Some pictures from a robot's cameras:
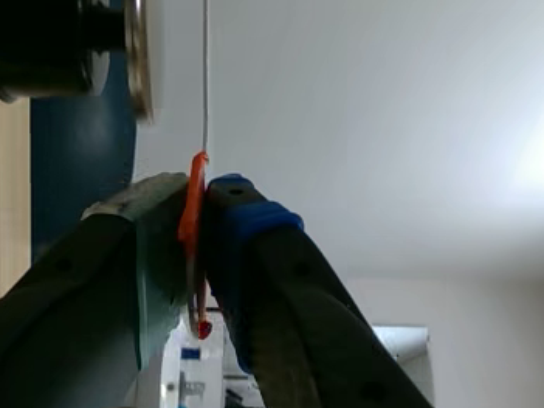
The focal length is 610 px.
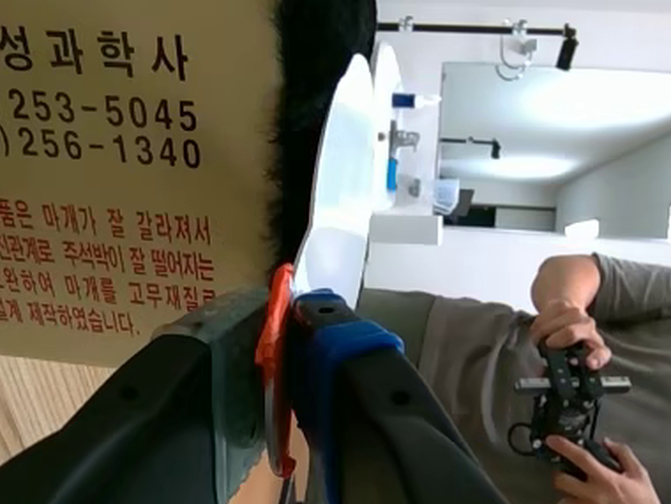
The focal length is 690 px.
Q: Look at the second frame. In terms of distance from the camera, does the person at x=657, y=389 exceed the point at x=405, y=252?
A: No.
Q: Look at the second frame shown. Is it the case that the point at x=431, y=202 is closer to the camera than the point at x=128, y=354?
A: No.
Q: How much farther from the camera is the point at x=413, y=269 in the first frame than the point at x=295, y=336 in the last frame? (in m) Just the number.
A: 2.42
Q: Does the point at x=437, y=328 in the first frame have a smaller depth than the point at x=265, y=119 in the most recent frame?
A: No.
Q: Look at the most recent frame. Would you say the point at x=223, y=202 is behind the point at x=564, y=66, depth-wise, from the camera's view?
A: No.
